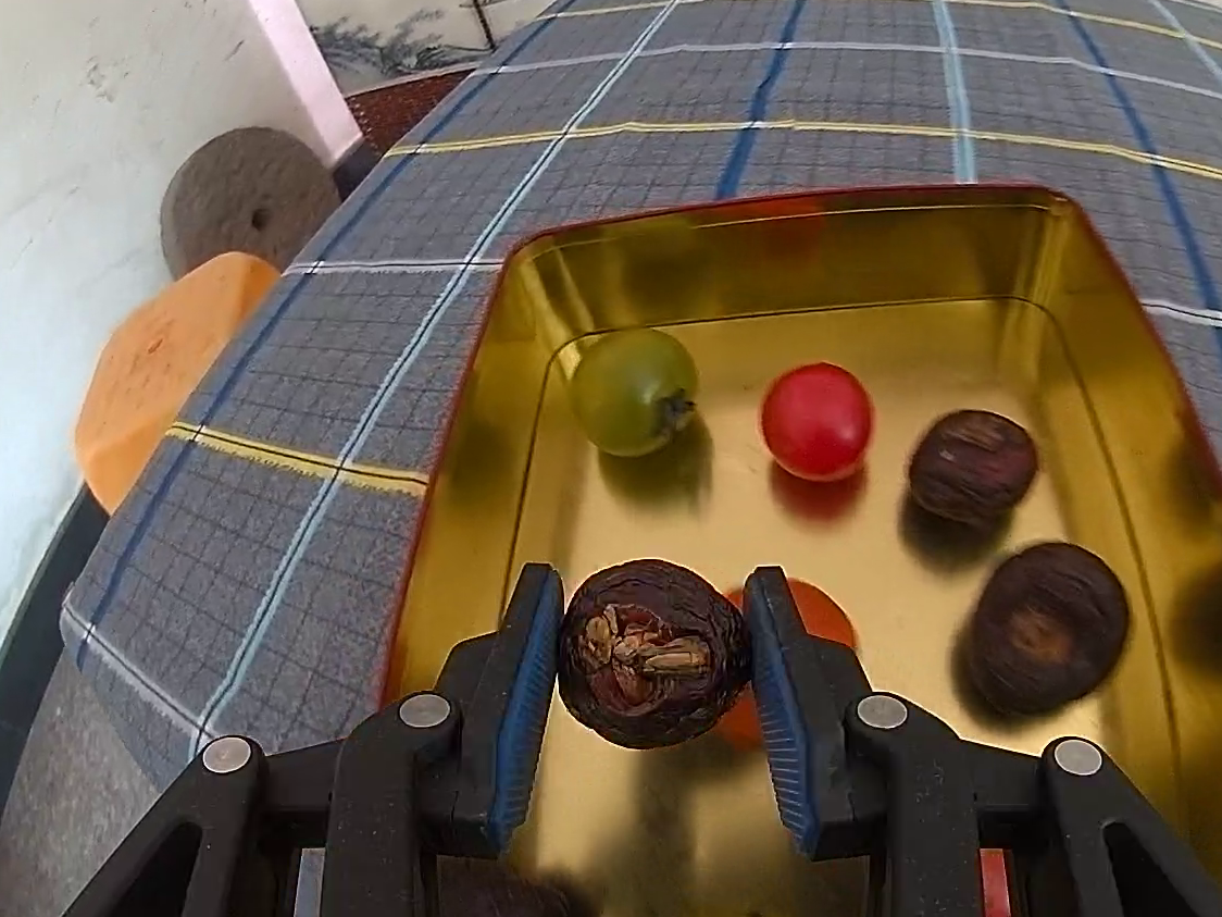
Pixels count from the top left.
Input: A rope from the camera is just long enough to reach the round millstone. Would it reach the dark wrinkled fruit at x=652, y=653 too? Format: JSON
Output: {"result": "yes"}
Input: Sorting the green fruit at x=633, y=392 and the dark wrinkled fruit at x=652, y=653 by pixel row counted from the top, smallest first, which ends up first in the list: the green fruit at x=633, y=392 or the dark wrinkled fruit at x=652, y=653? Format: JSON
Output: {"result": "the green fruit"}
Input: Plotting raw top-origin pixel (x, y) centers on a standard y-up chart, which point sits nearer the chart's bottom, the green fruit at x=633, y=392 or the round millstone? Format: JSON
Output: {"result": "the round millstone"}
Input: One person says the dark wrinkled fruit at x=652, y=653 is left of the round millstone in the camera view; another says right. Which word did the correct person use: left or right? Format: JSON
Output: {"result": "right"}
Input: If a background remover erased everything farther away than the nearer of the green fruit at x=633, y=392 and the dark wrinkled fruit at x=652, y=653, would the green fruit at x=633, y=392 survive? Format: JSON
Output: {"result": "no"}
Input: If someone behind the camera can't find the round millstone, should I say check to the left or right of the green fruit at x=633, y=392? Format: JSON
Output: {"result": "left"}
